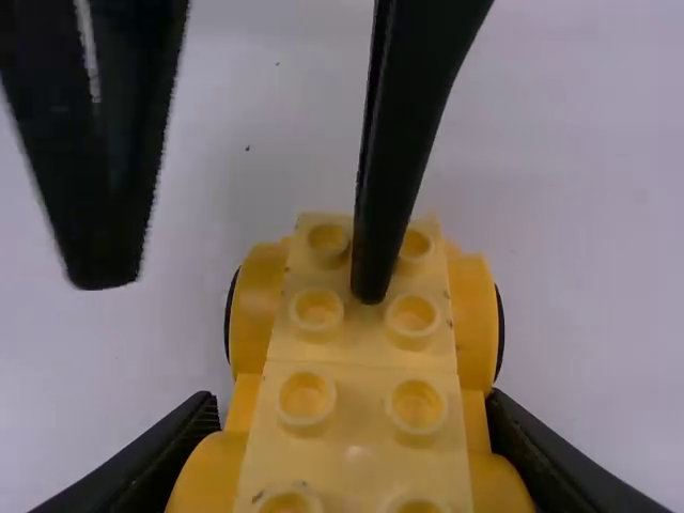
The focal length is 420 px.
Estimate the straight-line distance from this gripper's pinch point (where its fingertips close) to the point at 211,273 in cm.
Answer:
6.3

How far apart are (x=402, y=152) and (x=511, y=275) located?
0.283ft

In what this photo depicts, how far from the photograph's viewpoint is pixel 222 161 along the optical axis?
163mm

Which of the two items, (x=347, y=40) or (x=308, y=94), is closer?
(x=308, y=94)

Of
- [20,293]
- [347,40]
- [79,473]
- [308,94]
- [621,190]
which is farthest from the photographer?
[347,40]

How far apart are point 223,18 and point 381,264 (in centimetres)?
23.9

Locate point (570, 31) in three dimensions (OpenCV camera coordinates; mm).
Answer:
(125, -127, 228)

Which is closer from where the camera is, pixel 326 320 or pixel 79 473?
pixel 326 320

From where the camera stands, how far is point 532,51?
0.215 metres

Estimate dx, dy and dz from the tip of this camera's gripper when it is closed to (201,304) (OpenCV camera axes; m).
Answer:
(-0.042, -0.022, 0.028)

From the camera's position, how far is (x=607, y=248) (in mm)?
134

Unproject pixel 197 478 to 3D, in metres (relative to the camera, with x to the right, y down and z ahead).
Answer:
(-0.022, 0.033, 0.063)

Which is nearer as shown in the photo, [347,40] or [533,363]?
[533,363]

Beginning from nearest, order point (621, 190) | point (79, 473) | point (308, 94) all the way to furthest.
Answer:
point (79, 473), point (621, 190), point (308, 94)

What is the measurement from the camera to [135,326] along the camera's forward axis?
0.119m

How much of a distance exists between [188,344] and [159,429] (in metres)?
0.043

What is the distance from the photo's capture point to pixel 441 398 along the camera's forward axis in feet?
0.209

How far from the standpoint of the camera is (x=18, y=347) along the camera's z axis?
115mm

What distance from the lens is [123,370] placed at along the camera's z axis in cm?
11.0

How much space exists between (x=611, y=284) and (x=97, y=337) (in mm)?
151

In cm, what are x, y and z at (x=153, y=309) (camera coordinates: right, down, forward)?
(-5.5, 1.4, 12.2)

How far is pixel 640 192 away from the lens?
150mm

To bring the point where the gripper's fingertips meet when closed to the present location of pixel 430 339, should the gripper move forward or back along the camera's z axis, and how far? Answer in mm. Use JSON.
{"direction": "back", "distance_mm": 24}

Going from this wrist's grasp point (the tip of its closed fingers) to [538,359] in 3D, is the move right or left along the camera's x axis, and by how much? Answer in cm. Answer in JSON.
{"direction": "right", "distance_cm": 5.1}

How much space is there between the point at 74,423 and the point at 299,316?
7.2cm

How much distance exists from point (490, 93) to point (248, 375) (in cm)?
16.9

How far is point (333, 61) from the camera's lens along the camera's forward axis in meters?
0.210
